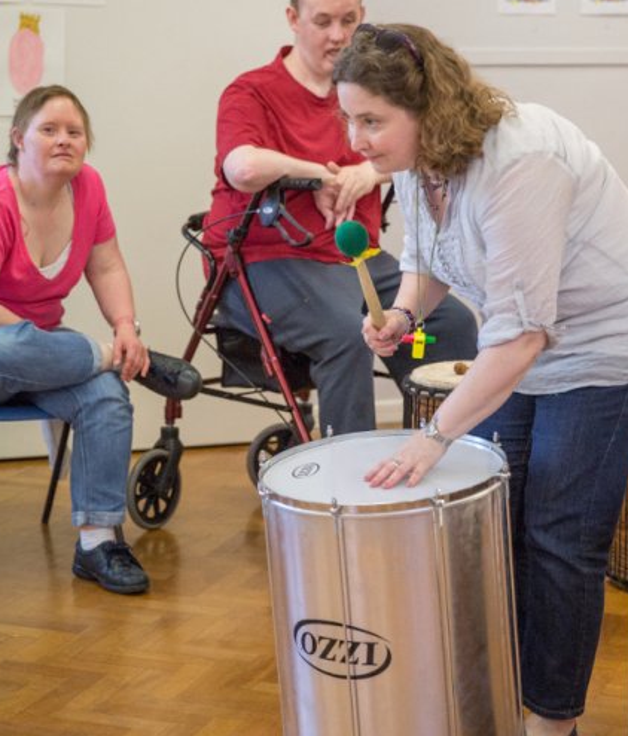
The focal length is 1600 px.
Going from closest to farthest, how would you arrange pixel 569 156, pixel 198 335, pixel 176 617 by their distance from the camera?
pixel 569 156, pixel 176 617, pixel 198 335

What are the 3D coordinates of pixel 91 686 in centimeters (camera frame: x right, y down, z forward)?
(-43, 61, 305)

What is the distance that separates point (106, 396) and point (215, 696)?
95 centimetres

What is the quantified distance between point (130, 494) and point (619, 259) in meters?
1.88

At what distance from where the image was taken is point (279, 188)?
376 cm

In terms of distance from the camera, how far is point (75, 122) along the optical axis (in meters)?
3.68

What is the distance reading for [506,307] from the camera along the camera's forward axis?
2365 mm

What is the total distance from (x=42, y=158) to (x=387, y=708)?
5.64 feet

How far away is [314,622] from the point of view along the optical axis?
248 cm

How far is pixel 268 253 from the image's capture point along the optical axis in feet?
12.9

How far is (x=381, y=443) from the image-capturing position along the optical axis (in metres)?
2.67

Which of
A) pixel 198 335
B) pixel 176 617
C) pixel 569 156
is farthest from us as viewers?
pixel 198 335

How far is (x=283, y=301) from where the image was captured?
12.7ft

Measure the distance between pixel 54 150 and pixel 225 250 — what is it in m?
0.55

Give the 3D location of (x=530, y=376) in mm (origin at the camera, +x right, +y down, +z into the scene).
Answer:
(346, 14, 2572)

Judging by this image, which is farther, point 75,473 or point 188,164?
point 188,164

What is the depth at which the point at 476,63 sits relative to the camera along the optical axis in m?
5.28

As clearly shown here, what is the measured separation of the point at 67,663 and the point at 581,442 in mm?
1217

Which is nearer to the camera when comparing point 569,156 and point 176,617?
point 569,156

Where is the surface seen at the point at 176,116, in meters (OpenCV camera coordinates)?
(-0.41, -0.74, 4.73)

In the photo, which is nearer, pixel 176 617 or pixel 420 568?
pixel 420 568

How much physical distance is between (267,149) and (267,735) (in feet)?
5.25

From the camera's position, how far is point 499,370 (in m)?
2.39
